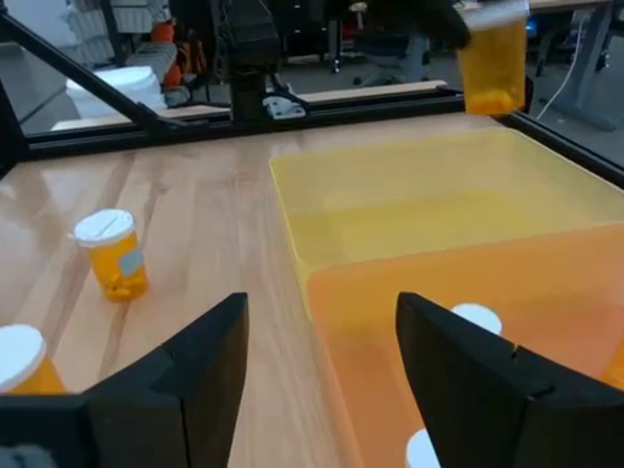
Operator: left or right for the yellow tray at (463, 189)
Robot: Right.
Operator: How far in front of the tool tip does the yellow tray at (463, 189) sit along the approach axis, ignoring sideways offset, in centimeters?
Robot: 34.5cm.
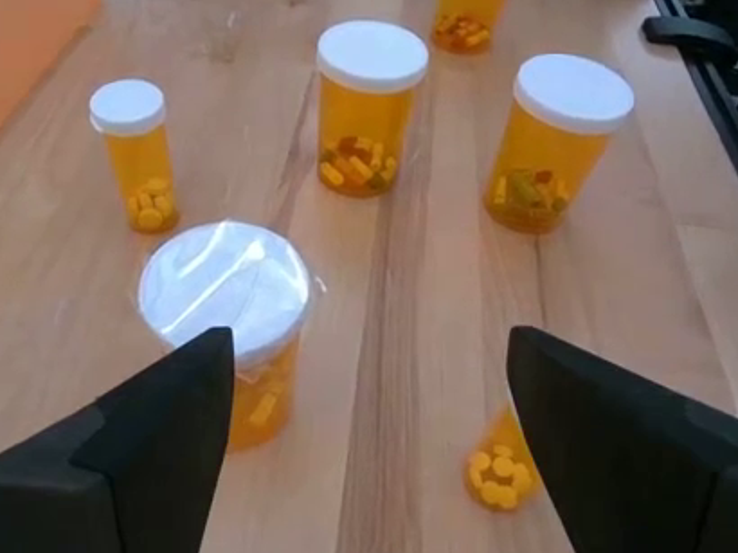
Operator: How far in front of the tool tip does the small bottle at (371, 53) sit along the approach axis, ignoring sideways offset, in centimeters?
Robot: 14.9cm.
